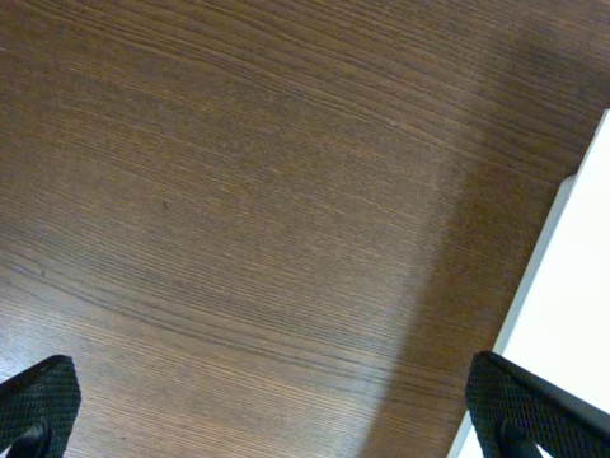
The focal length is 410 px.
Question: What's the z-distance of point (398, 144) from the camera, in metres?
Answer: 0.253

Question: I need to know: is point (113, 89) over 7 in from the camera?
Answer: Yep

